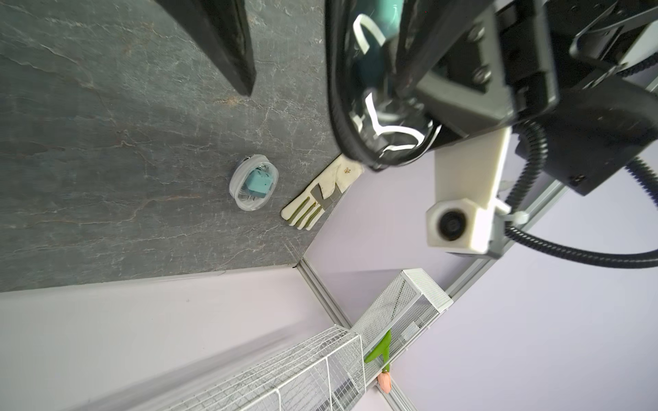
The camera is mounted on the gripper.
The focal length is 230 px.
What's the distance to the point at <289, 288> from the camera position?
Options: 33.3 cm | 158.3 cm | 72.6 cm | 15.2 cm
72.6 cm
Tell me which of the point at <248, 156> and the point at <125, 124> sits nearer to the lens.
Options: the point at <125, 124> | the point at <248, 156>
the point at <125, 124>
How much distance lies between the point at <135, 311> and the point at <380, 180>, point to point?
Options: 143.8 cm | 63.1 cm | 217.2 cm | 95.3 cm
63.1 cm
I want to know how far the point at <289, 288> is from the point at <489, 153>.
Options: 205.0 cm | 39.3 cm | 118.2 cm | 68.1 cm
68.1 cm
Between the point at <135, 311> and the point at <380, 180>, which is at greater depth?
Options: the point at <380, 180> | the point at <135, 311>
the point at <380, 180>
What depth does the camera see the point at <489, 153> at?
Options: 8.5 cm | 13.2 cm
13.2 cm
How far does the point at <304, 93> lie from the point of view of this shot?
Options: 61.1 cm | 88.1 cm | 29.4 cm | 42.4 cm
42.4 cm
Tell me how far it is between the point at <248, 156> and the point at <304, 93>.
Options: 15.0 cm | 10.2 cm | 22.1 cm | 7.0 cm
15.0 cm
